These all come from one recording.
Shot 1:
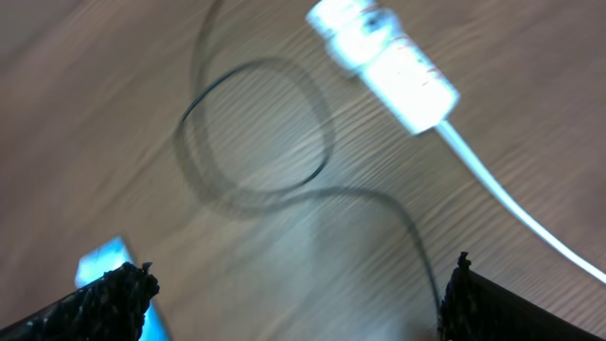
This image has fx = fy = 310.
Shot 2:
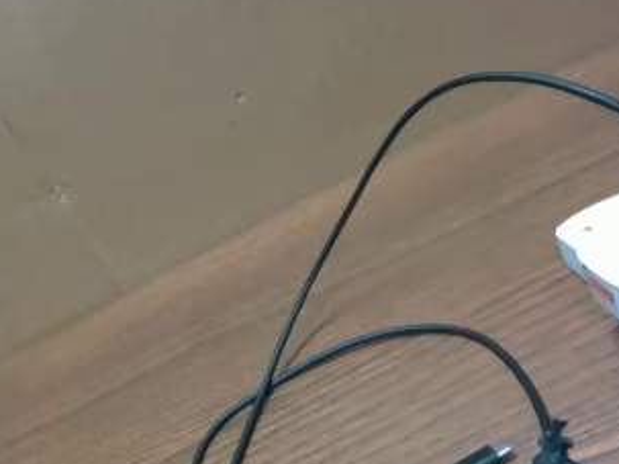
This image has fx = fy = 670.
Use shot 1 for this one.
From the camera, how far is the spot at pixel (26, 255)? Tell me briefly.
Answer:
I'd say 0.430 m.
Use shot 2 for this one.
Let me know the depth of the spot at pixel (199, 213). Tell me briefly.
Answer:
I'd say 0.632 m.
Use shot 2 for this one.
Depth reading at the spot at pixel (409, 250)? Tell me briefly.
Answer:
0.486 m from the camera.
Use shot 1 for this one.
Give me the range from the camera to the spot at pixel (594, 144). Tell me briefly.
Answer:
Looks like 0.352 m.
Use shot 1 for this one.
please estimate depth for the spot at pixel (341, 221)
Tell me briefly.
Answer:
The spot at pixel (341, 221) sits about 0.380 m away.
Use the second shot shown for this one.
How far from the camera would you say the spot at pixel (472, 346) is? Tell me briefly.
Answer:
I'd say 0.379 m.
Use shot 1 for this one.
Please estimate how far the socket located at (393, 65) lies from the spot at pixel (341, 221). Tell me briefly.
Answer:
About 0.197 m, straight-line.
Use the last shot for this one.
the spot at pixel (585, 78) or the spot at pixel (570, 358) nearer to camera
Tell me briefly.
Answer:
Pretty sure it's the spot at pixel (570, 358).
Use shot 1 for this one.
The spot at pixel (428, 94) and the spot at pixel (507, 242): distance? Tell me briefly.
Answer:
I'd say 0.195 m.
